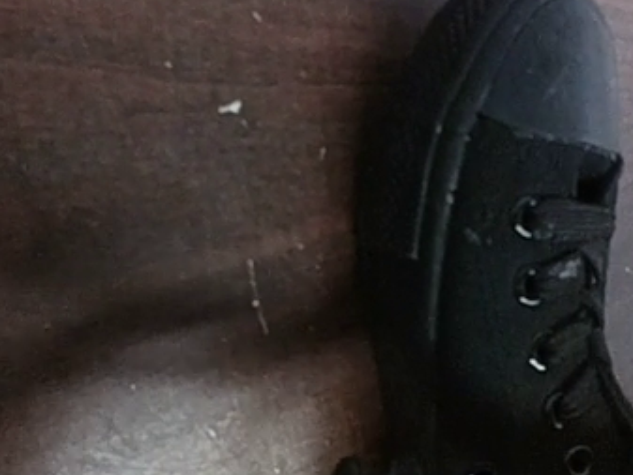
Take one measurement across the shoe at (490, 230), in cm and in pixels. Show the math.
Actual size ≈ 6.7 cm
Edges: (358, 240), (612, 221)
Apparent size = √((612 - 358)² + (240 - 221)²) = 255 px
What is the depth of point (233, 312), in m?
0.138
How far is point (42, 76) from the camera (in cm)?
11.2
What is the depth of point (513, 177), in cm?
14.2
